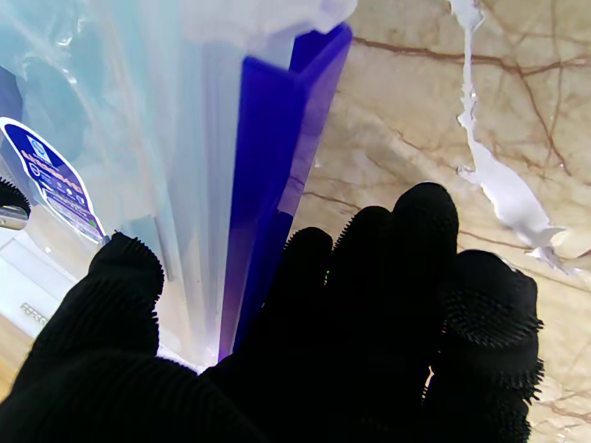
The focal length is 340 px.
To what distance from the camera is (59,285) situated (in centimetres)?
41.3

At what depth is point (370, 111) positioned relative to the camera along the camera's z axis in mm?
119

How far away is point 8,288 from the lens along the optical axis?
0.396m

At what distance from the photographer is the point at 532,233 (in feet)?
0.389

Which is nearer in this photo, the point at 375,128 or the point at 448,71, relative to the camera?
the point at 448,71

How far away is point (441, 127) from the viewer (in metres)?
0.111

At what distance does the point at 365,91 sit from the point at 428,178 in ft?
0.126

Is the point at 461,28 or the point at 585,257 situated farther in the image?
the point at 585,257

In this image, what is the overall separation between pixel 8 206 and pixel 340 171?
0.451 feet

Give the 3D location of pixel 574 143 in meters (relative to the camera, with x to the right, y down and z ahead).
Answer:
(0.076, -0.021, 0.096)

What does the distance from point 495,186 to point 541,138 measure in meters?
0.020

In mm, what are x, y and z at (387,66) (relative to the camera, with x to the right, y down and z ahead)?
(28, -48, 107)

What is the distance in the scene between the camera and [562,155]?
0.099m

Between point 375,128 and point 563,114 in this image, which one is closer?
point 563,114

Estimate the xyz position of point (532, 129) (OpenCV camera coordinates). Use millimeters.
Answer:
(67, -26, 99)

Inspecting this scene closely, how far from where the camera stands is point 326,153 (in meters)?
0.140

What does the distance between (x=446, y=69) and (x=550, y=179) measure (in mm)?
46

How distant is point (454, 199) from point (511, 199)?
1.7 centimetres

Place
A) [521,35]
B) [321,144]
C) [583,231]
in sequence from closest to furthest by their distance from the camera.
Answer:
1. [521,35]
2. [583,231]
3. [321,144]

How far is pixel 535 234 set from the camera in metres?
0.118

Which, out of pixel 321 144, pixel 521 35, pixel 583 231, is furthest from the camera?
pixel 321 144

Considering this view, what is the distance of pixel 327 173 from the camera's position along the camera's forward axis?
5.78 inches
